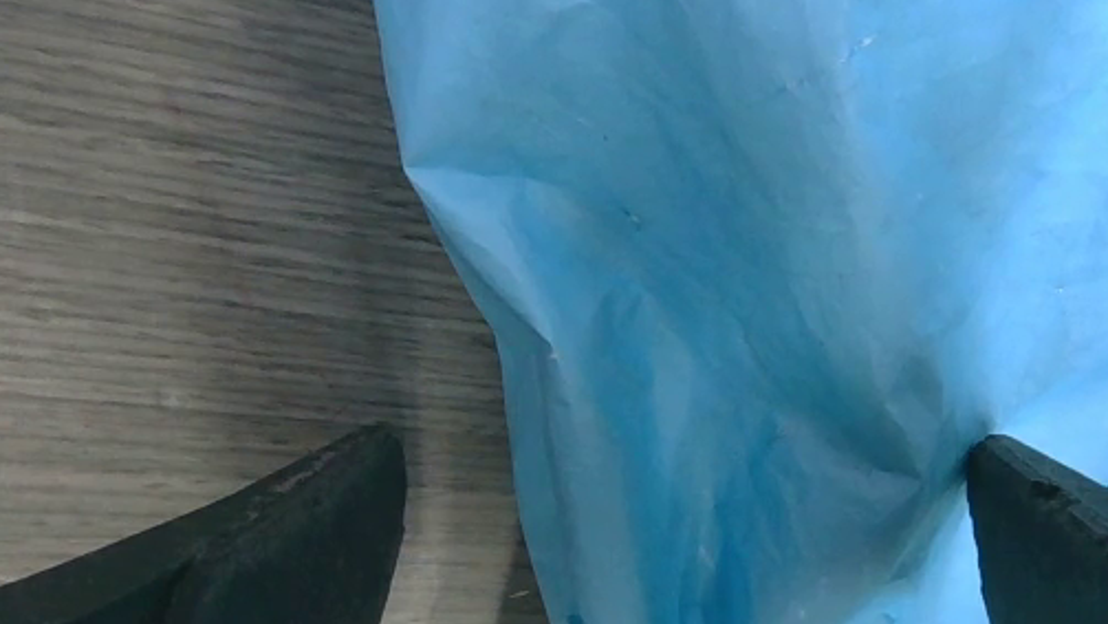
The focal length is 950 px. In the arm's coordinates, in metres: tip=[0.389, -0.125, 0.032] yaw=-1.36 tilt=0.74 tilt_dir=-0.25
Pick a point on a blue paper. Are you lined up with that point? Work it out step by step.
Blue paper: pixel (1049, 120)
Where the gripper would land if lowered straight down: (679, 448)
Error right in the picture: about 0.029 m
Error up in the picture: about 0.051 m
Picture right, in the arm's axes = (cos(yaw), sin(yaw)) = (cos(-1.36), sin(-1.36)) = (0.209, -0.978)
Picture up, in the arm's axes = (-sin(yaw), cos(yaw)) = (0.978, 0.209)
Move = error right * picture right + error up * picture up = 0.029 * (0.209, -0.978) + 0.051 * (0.978, 0.209) = (0.056, -0.018) m
Goal = tip + move = (0.389, -0.125) + (0.056, -0.018) = (0.445, -0.143) m
Length of the move = sqrt(0.056^2 + (-0.018)^2) = 0.059 m
Lined up (within 0.02 m)? 0.059 >= 0.02, so no
